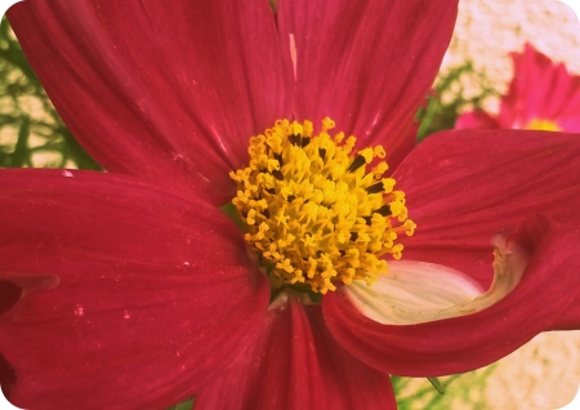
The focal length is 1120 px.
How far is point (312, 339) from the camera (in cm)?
9.2
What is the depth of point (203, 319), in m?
0.086
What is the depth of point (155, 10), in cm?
9.6
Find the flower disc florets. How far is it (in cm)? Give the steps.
Pixel: (319, 206)
Edges: (250, 145), (386, 268)
Apparent size = sqrt((386 - 250)^2 + (268 - 145)^2) = 183 px
True size: about 1.6 cm
Distance = focal length * true size / apparent size = 1120 * 1.6 / 183 = 9.8 cm
